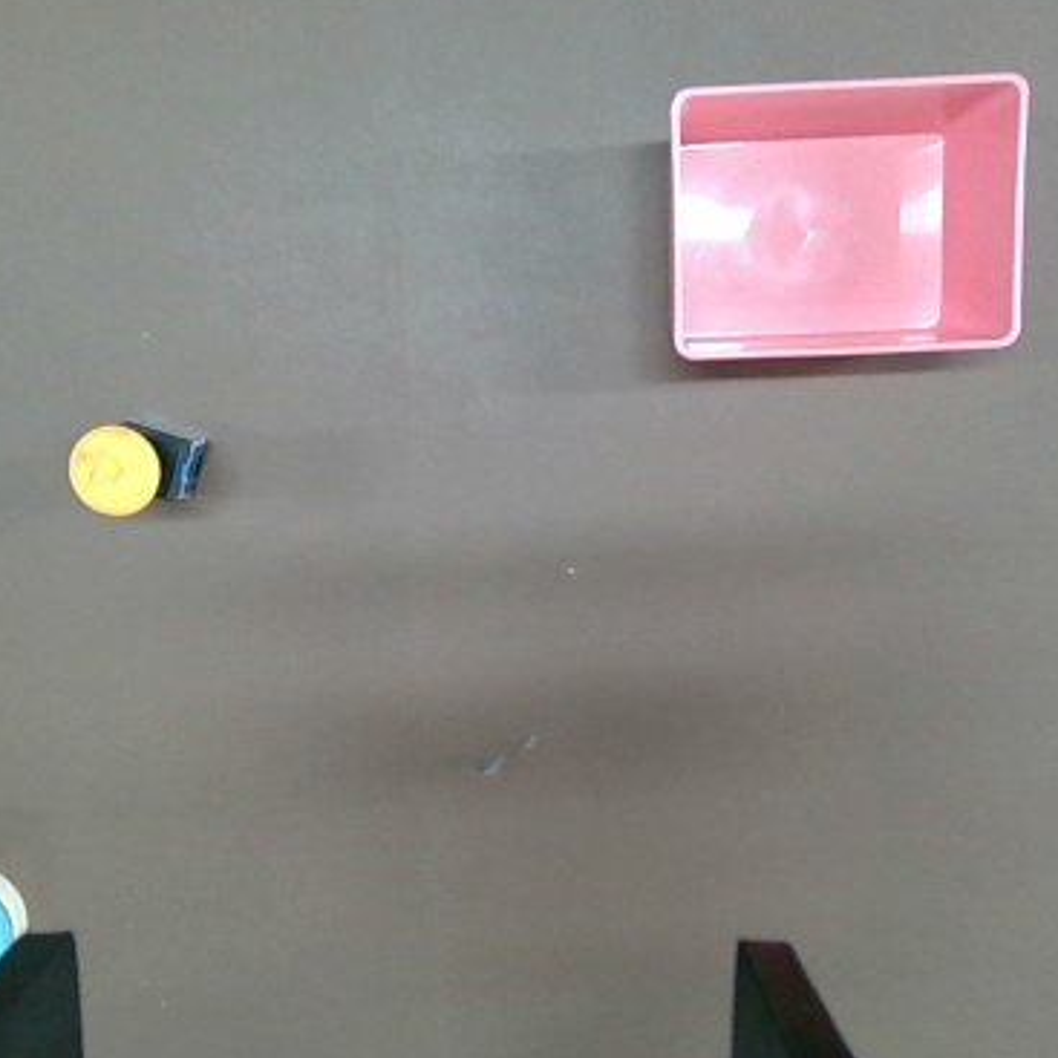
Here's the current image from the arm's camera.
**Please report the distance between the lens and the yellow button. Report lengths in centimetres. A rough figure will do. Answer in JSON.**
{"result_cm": 47}

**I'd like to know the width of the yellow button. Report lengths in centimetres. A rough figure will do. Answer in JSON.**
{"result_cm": 4}

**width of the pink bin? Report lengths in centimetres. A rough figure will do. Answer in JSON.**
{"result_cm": 15}

